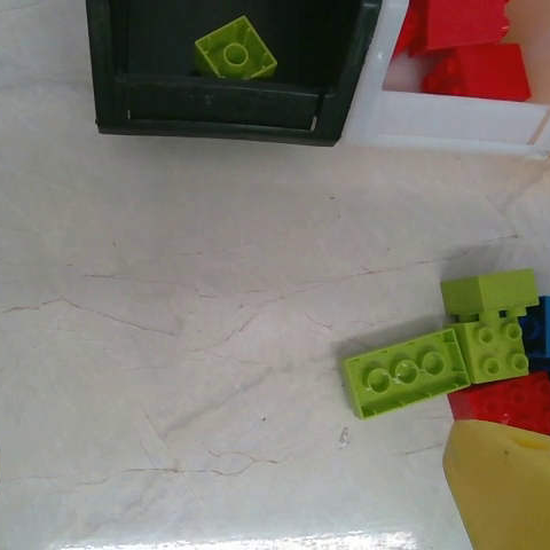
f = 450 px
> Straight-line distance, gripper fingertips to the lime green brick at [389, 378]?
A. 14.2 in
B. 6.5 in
B.
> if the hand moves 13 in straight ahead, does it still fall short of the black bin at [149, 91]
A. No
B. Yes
A.
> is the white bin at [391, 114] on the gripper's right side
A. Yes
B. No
A.
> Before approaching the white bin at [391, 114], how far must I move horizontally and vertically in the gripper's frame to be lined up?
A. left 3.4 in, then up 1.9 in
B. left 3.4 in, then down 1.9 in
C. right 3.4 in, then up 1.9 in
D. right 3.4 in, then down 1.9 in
C.
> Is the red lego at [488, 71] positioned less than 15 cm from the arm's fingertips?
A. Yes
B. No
B.
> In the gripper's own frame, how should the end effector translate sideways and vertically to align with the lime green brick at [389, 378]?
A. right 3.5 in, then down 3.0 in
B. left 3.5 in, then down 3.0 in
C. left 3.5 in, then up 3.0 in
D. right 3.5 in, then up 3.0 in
A.
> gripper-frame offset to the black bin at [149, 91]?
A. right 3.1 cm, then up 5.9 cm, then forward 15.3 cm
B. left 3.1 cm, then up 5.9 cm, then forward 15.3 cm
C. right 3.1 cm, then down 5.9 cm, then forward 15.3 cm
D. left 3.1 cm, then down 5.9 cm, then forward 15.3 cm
B.
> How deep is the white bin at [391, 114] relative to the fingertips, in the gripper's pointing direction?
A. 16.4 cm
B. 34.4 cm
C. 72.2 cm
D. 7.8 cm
A.
